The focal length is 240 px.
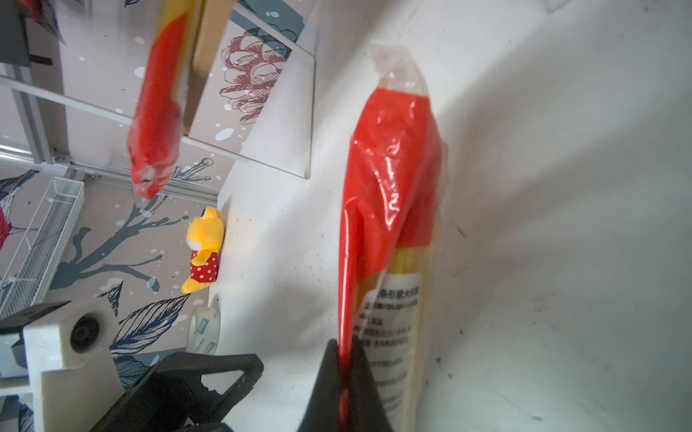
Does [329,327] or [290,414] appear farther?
[290,414]

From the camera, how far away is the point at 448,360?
155 millimetres

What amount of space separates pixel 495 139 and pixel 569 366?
0.391 feet

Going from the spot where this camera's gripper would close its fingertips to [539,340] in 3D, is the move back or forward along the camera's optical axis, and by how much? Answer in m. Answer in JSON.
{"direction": "forward", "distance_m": 0.028}

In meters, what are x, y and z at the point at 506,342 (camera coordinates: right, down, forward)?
(0.089, 0.067, 0.133)

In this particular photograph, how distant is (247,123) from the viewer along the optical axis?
26.64 inches

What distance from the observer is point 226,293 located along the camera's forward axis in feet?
1.863

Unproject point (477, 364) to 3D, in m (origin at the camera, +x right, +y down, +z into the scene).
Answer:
(0.078, 0.084, 0.143)

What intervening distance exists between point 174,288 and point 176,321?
87mm

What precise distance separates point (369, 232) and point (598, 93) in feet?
0.452

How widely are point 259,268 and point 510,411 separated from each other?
0.386 meters

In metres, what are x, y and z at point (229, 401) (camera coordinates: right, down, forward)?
(-0.092, 0.141, 0.192)

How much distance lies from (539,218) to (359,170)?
109 mm

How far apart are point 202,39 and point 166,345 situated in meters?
0.757

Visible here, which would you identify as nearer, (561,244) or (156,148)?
(561,244)

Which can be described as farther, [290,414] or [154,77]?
[290,414]

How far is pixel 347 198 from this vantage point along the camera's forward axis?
8.8 cm

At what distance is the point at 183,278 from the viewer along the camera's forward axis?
0.732m

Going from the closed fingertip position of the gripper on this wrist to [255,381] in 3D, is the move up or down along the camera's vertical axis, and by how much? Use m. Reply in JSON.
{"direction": "down", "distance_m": 0.074}

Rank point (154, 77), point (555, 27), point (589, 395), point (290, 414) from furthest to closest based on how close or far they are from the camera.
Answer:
1. point (290, 414)
2. point (154, 77)
3. point (555, 27)
4. point (589, 395)

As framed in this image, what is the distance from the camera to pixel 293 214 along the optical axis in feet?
1.191

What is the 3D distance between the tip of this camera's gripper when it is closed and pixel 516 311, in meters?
0.101

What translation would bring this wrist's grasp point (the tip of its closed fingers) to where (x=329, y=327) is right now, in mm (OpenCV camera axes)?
(-15, 62, 159)

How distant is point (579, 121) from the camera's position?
124mm

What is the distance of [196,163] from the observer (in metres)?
0.770

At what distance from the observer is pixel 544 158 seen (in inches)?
5.24

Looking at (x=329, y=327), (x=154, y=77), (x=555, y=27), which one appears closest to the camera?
(x=555, y=27)
